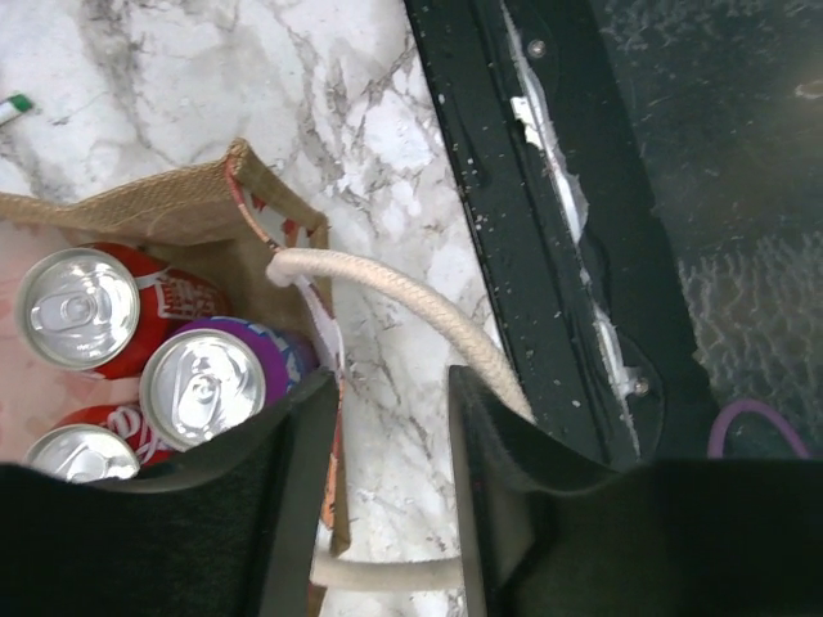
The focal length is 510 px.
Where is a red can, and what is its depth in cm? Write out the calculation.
Location: (100, 302)
Opposite edges: (104, 377), (138, 249)
Apparent size = sqrt((138 - 104)^2 + (377 - 249)^2) = 132 px
Real size: about 6.0 cm
Depth = focal length * real size / apparent size = 510 * 6.0 / 132 = 23.2 cm
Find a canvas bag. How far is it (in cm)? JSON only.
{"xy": [203, 217], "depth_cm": 22.4}
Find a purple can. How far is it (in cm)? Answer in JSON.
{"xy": [224, 366], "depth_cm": 21.8}
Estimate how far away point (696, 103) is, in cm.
34.7
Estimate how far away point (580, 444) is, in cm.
33.4
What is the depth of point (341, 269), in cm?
16.9
